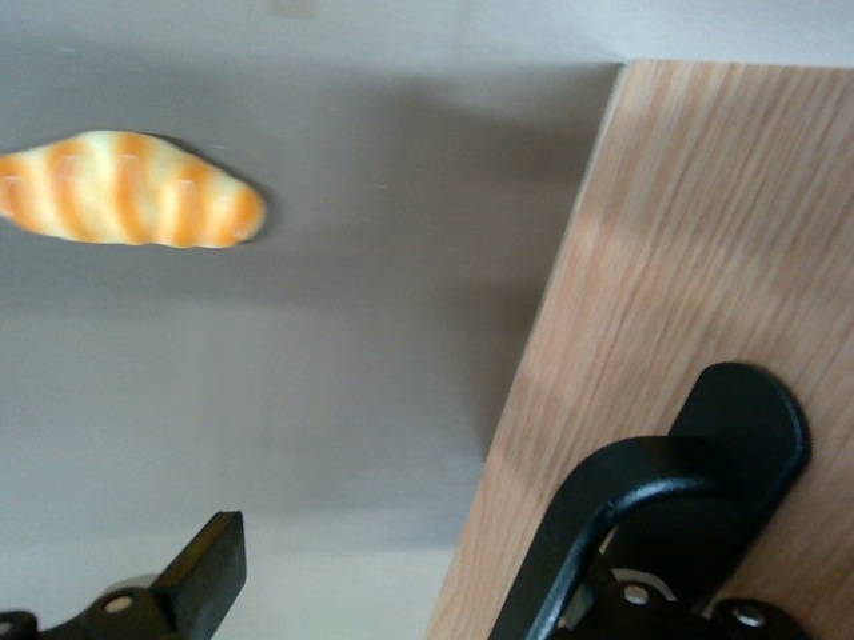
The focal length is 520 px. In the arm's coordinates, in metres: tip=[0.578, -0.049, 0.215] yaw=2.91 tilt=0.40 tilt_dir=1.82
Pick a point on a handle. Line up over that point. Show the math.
Handle: pixel (747, 422)
Where the gripper would land: (347, 249)
Error right in the picture: about 0.078 m
Error up in the picture: about 0.050 m (measured in the arm's xy plane; from this camera angle, the point appears below the landing spot)
Picture right, in the arm's axes = (cos(yaw), sin(yaw)) = (cos(2.91), sin(2.91)) = (-0.973, 0.230)
Picture up, in the arm's axes = (-sin(yaw), cos(yaw)) = (-0.230, -0.973)
Move = error right * picture right + error up * picture up = 0.078 * (-0.973, 0.230) + 0.050 * (-0.230, -0.973) = (-0.087, -0.031) m
New position = tip + move = (0.578, -0.049) + (-0.087, -0.031) = (0.491, -0.080) m
Length of the move = sqrt((-0.087)^2 + (-0.031)^2) = 0.092 m
Lined up before the move (within 0.02 m)? 0.092 >= 0.02, so no
